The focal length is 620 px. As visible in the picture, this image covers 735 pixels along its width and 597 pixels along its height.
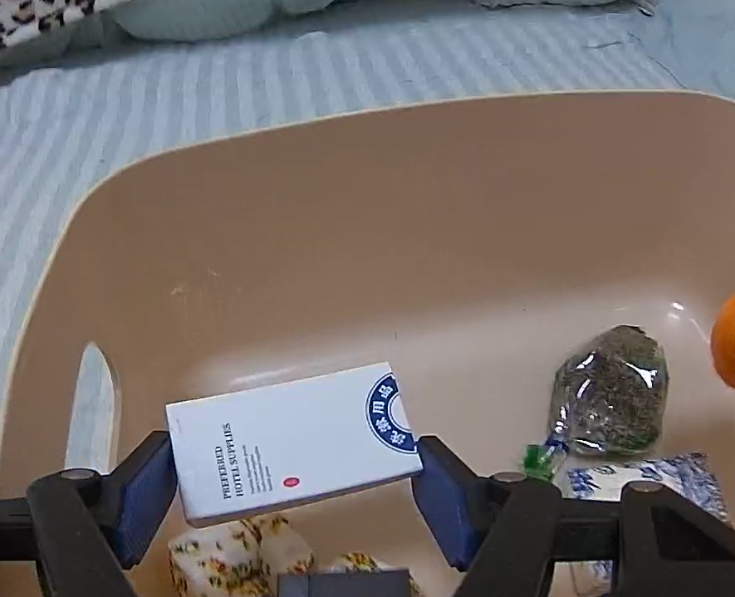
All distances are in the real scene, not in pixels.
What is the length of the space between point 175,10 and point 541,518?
0.614 meters

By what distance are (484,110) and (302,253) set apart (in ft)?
0.310

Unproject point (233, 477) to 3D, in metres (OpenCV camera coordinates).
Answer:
(-0.030, 0.040, 0.134)

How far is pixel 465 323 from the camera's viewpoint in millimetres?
292

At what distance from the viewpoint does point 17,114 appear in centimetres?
47.5

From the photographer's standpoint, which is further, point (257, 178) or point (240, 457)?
point (257, 178)

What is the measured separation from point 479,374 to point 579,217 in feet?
0.278

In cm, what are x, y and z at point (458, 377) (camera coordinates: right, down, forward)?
(4.1, 3.5, 27.8)

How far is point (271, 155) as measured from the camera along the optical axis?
8.89 inches

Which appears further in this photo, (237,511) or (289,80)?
(289,80)

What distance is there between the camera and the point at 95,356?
0.674ft

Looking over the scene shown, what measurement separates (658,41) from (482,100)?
1.603 feet

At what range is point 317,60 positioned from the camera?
1.767 ft

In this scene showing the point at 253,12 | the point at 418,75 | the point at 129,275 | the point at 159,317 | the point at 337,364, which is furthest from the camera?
the point at 253,12

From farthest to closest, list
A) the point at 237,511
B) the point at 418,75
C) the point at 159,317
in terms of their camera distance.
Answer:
the point at 418,75 → the point at 159,317 → the point at 237,511

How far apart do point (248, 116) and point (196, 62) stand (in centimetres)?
11.8

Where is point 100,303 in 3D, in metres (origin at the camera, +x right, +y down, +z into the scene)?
(-0.091, 0.002, 0.199)

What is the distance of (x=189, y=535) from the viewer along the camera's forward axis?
20.8 cm

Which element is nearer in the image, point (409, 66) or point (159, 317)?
point (159, 317)

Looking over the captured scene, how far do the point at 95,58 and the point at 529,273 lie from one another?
50.5 centimetres

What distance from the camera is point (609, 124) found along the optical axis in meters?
0.244

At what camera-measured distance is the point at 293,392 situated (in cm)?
14.6

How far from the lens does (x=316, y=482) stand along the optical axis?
0.135m
